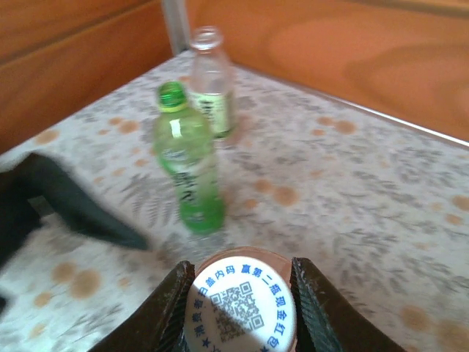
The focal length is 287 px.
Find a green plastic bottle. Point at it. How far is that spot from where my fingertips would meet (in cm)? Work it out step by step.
Where the fingertips would meet: at (241, 274), depth: about 9.6 cm
Green plastic bottle: at (187, 168), depth: about 30.0 cm
Forward = object depth - fingertip depth = 30.0 - 9.6 = 20.4 cm
Right of the fingertips: about -5.3 cm
Down from the fingertips: about -4.2 cm
Distance = sqrt(forward^2 + right^2 + down^2) = sqrt(20.4^2 + (-5.3)^2 + (-4.2)^2) = 21.5 cm
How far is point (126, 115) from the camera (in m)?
0.617
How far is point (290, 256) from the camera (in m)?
0.377
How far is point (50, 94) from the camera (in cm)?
64.2
